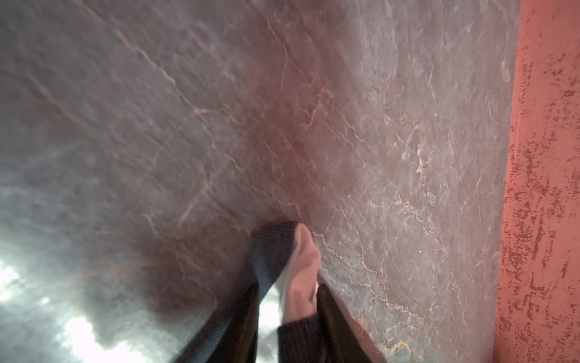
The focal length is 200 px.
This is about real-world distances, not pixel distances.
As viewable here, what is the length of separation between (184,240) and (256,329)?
4.4 centimetres

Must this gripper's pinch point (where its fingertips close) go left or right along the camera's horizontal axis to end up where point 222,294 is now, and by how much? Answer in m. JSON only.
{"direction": "left", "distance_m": 0.028}

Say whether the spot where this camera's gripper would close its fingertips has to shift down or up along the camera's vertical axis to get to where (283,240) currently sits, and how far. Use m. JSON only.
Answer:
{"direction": "up", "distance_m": 0.025}

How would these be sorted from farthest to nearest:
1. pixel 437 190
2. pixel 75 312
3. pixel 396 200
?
pixel 437 190, pixel 396 200, pixel 75 312

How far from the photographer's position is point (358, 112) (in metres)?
0.115

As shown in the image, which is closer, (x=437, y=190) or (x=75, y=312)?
(x=75, y=312)

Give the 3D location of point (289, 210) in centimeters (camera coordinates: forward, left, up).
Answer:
(10.2, -0.1, -1.4)

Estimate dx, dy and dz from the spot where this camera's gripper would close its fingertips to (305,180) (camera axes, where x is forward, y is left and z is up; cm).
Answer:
(1.0, -1.0, 5.1)

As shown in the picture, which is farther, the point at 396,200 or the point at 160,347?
the point at 396,200

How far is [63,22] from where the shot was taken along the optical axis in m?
0.054

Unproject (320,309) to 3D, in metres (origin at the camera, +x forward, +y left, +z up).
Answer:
(0.081, -0.013, -0.048)

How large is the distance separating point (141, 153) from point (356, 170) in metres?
0.106

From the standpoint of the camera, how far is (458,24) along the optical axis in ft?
0.512

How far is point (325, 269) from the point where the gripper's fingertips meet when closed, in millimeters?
38

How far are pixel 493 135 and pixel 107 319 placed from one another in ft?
1.167

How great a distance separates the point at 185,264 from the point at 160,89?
0.061 metres

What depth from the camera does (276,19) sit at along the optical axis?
0.082m

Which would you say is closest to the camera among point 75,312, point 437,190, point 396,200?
point 75,312

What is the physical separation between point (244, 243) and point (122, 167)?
0.053m

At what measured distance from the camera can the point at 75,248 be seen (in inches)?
2.46

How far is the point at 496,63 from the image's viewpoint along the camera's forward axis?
8.05 inches

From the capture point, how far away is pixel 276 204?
3.84 inches

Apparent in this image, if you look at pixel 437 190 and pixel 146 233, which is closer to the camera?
pixel 146 233

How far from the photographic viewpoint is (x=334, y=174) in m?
0.114

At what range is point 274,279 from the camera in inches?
3.56

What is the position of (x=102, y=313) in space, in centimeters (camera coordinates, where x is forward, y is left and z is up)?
(6.9, 6.3, -4.2)

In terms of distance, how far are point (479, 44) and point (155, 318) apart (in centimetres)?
29.1
